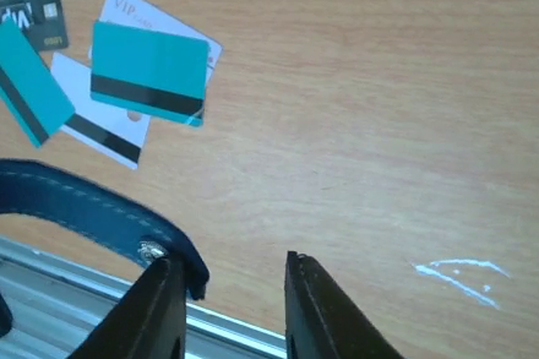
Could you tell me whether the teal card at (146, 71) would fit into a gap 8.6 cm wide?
yes
